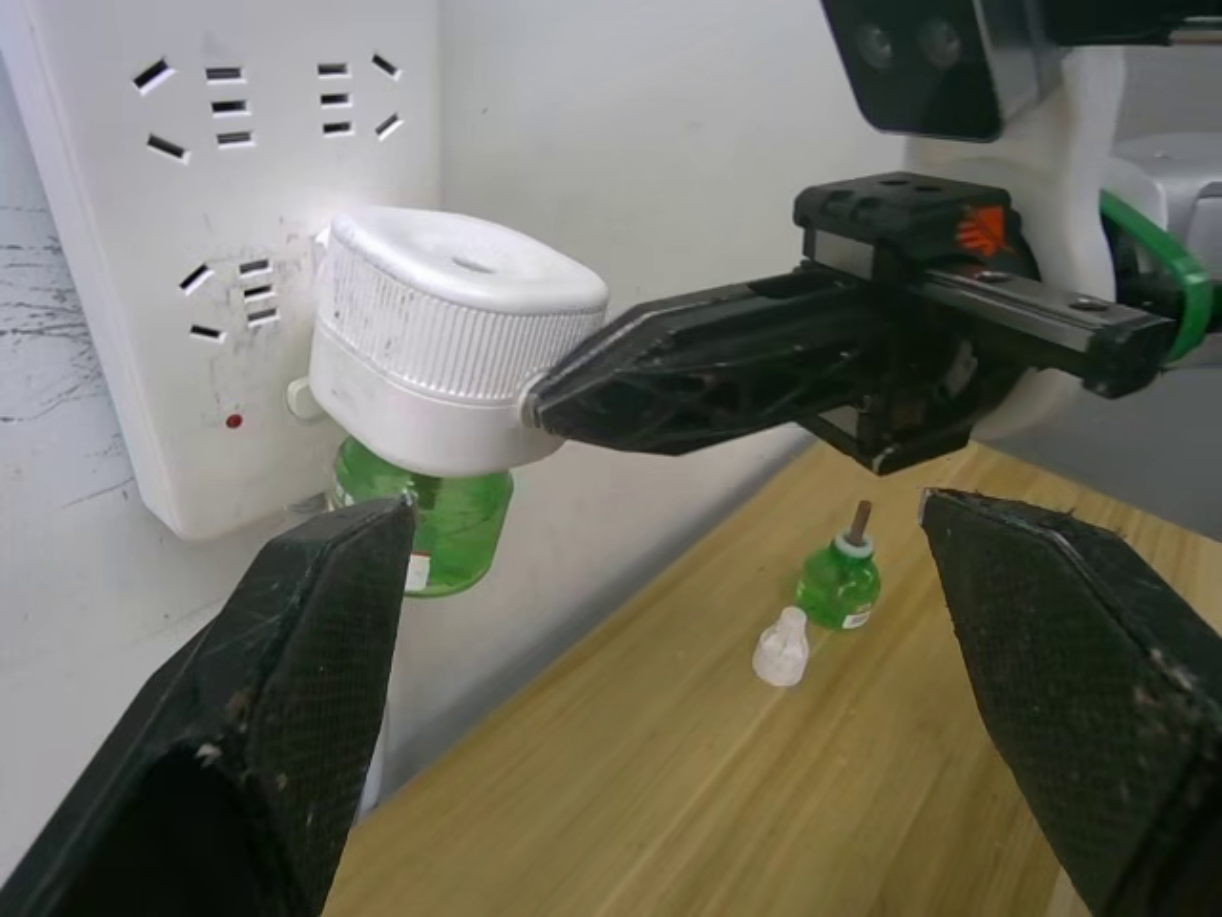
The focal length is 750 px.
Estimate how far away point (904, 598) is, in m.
0.435
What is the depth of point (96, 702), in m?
0.211
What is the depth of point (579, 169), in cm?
28.7
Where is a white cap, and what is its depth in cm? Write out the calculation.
Position in the image: (781, 650)
Endpoints: (780, 614), (780, 686)
Apparent size = 686 − 614 = 72 px
Real size ≈ 3.7 cm
Depth = focal length × real size / apparent size = 750 × 3.7 / 72 = 38.5 cm
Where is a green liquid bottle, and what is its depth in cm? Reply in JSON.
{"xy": [432, 528], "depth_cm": 16.9}
